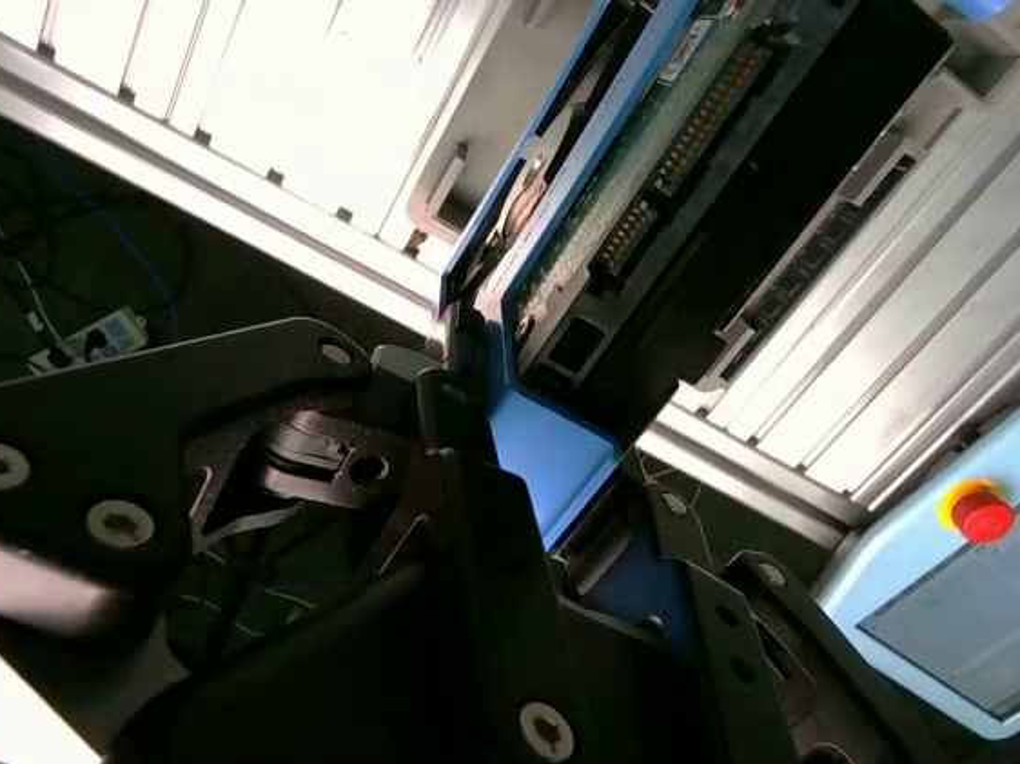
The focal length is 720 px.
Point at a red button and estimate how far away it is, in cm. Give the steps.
Location: (982, 516)
Opposite edges: (963, 535), (1000, 498)
Apparent size = sqrt((1000 - 963)^2 + (535 - 498)^2) = 52 px
Actual size ≈ 2.8 cm
Depth = focal length * actual size / apparent size = 720 * 2.8 / 52 = 38.8 cm
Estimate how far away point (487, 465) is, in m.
0.10
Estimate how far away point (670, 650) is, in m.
0.09
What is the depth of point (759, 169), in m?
0.11
